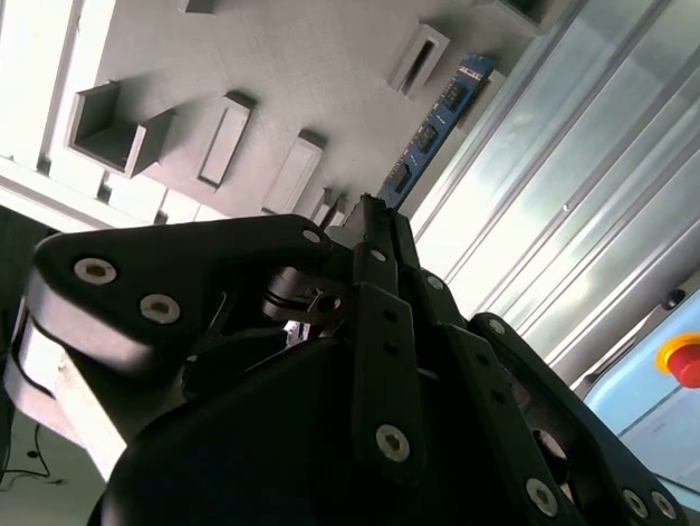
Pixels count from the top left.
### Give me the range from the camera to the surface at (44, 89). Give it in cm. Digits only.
26.2

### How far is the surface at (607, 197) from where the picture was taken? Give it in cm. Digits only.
29.1

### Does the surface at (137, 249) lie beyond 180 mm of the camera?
No

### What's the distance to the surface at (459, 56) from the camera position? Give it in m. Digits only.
0.243

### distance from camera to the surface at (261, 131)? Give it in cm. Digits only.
26.5

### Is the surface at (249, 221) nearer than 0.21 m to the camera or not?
Yes

